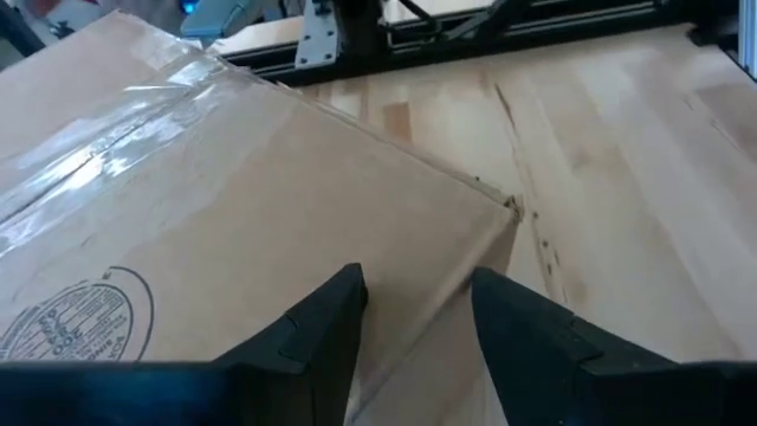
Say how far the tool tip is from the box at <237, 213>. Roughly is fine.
I estimate 3 inches.
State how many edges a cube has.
A cube has twelve edges.
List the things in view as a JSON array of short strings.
["cardboard box", "clear packing tape", "wooden tabletop", "black gripper fingers", "black metal rail", "grey metal bracket with holes", "black cable"]
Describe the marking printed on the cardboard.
It is a dark round stamp with lines of text inside and a curved line around its outside.
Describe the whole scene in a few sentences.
A brown cardboard box sealed with clear tape lies on a light wooden surface, with one of its corners pointing toward the right. Two black gripper fingers reach in from the bottom edge near the side of the box. Behind it are a black rail, a grey metal bracket and some cables.
